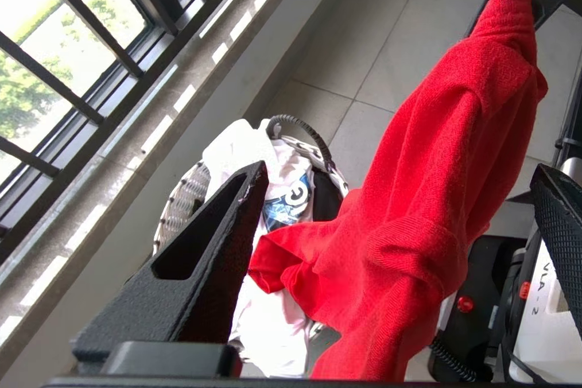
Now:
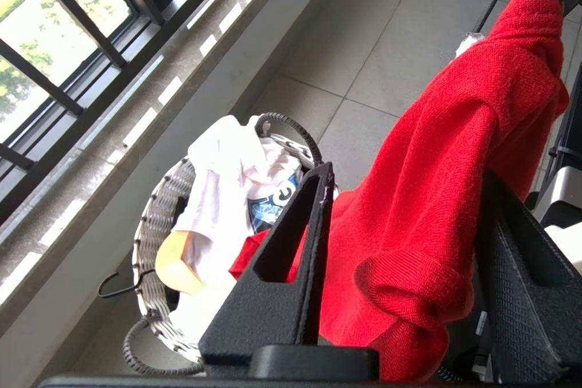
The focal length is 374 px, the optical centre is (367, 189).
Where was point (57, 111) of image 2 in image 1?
[79, 121]
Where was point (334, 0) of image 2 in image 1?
[341, 5]
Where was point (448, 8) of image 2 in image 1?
[455, 8]
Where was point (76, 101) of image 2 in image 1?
[97, 111]
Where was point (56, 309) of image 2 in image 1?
[82, 309]
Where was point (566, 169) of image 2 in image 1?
[572, 160]
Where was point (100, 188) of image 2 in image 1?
[121, 193]
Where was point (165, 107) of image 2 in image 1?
[180, 114]
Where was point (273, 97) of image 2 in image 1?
[284, 101]
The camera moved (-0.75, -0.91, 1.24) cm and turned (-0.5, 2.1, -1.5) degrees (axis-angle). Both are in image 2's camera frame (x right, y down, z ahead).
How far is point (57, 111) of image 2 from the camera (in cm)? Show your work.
In image 1: (79, 121)
Lens distortion: small
Corrected for the turn = (79, 121) rotated by (0.5, -2.1, 1.5) degrees = (58, 108)
Parallax in y = 108 − 111 = -3 px, too small to triangulate
Estimated depth ≈ 70.8 cm
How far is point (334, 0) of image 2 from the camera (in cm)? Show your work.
In image 1: (341, 5)
Lens distortion: small
Corrected for the turn = (341, 5) rotated by (0.5, -2.1, 1.5) degrees = (332, 0)
Parallax in x = 332 − 334 = -2 px, too small to triangulate
Estimated depth ≈ 130.1 cm
